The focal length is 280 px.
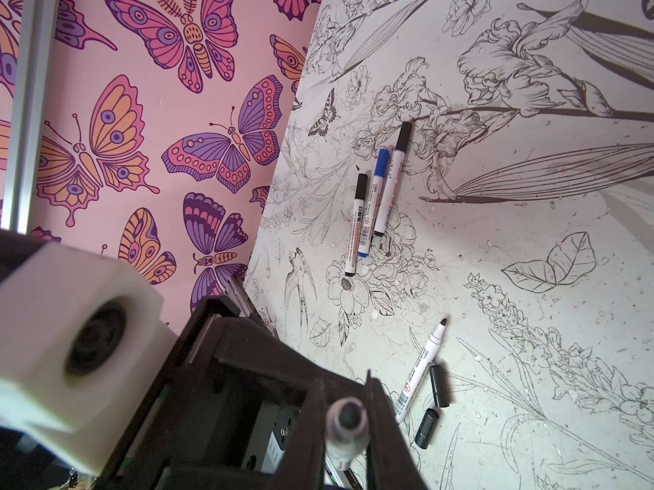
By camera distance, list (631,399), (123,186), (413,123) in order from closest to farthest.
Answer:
(631,399)
(413,123)
(123,186)

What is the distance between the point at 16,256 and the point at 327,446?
0.087m

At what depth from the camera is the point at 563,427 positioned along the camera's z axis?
0.199 metres

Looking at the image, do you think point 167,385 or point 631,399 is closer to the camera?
point 167,385

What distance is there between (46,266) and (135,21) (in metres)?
0.603

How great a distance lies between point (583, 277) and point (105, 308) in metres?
0.282

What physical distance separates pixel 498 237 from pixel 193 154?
0.588 metres

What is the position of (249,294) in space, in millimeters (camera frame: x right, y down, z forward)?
(-176, 105, 653)

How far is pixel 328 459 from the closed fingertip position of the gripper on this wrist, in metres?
0.372

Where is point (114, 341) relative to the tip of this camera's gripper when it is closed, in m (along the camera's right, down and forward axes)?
(-0.069, -0.021, -0.007)

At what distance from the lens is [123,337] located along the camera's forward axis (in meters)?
0.091

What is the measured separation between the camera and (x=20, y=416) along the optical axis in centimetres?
7.0

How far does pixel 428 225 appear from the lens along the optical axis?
0.307 meters

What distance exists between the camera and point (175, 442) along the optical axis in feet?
0.353

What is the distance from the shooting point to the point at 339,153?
0.447m

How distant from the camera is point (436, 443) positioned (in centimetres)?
27.5

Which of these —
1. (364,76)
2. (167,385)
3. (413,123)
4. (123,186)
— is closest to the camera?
(167,385)

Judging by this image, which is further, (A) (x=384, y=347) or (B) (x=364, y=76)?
(B) (x=364, y=76)

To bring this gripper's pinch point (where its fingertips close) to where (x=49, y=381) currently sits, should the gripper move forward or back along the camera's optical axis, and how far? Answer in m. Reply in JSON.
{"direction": "back", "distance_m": 0.025}

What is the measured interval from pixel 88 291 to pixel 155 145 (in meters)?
0.588

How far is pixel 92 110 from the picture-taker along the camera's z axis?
49.5 cm

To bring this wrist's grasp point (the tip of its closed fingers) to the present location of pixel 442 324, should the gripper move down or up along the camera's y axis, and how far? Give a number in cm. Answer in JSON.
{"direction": "down", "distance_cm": 2.6}

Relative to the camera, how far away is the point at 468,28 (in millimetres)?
291

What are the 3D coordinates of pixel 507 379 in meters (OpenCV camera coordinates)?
(0.157, 0.109, 0.231)

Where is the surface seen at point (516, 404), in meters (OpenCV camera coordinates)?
(0.159, 0.125, 0.225)

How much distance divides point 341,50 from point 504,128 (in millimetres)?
341

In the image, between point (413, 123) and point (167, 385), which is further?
point (413, 123)
